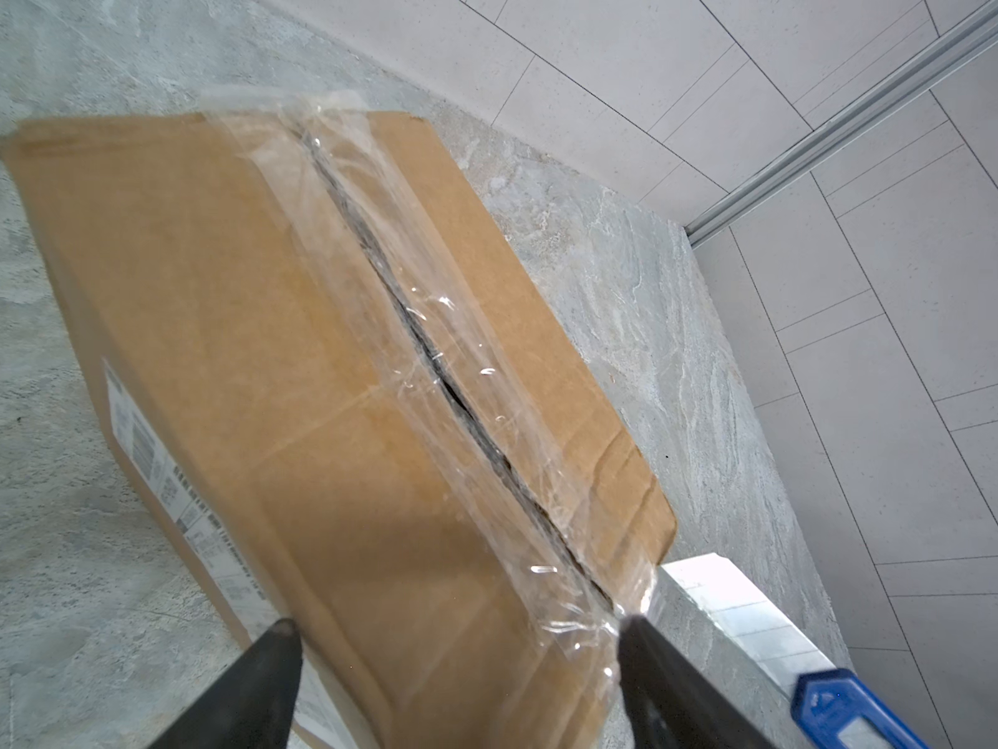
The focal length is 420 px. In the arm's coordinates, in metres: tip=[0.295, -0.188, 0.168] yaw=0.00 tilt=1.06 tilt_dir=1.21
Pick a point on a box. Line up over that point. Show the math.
Box: pixel (277, 454)
Where the gripper would land: (451, 641)
Gap right in the picture: about -0.043 m
Gap up in the picture: about 0.034 m
Picture right, in the arm's axes = (cos(yaw), sin(yaw)) = (cos(0.00), sin(0.00)) = (1.000, 0.000)
Picture up, in the arm's axes = (-sin(yaw), cos(yaw)) = (0.000, 1.000)
Move = gap right * picture right + gap up * picture up = -0.043 * (1.000, 0.000) + 0.034 * (0.000, 1.000) = (-0.043, 0.034) m
New position = tip + move = (0.295, -0.188) + (-0.043, 0.034) = (0.252, -0.154) m
Length of the move = sqrt((-0.043)^2 + 0.034^2) = 0.055 m
Lined up already (within 0.02 m)? 0.055 >= 0.02, so no
